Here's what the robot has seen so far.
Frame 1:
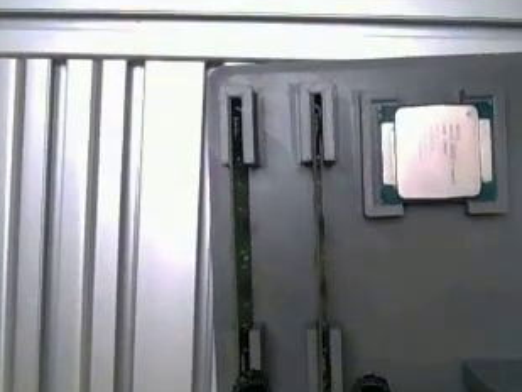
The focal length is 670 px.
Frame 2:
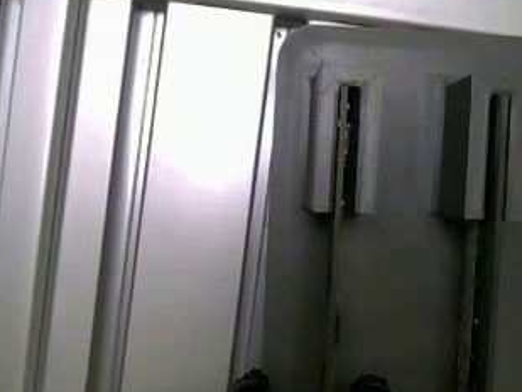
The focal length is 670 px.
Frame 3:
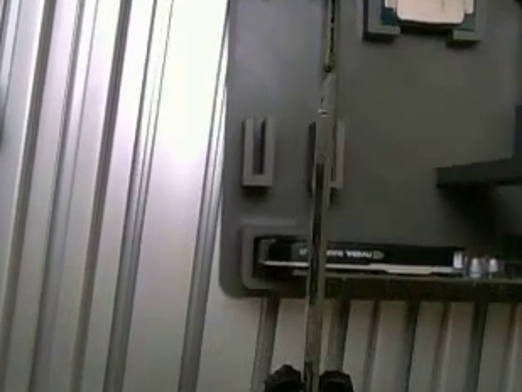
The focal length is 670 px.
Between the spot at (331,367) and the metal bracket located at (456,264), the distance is 10.6 centimeters.
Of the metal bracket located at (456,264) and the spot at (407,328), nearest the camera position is the metal bracket located at (456,264).
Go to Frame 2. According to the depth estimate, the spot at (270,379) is 17.6 centimeters from the camera.
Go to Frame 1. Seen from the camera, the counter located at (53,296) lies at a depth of 32.7 centimeters.
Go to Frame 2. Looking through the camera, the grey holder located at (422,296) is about 17.8 centimeters away.
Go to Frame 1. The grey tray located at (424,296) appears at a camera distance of 31.2 centimeters.
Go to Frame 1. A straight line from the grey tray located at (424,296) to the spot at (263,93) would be 12.2 centimeters long.
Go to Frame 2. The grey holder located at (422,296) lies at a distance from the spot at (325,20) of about 8.0 centimeters.
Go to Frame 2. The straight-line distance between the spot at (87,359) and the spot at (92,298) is 1.7 centimeters.
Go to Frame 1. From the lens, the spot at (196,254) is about 32.4 centimeters away.
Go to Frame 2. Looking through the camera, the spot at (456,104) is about 16.8 centimeters away.
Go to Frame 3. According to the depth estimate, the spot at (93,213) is 35.2 centimeters from the camera.
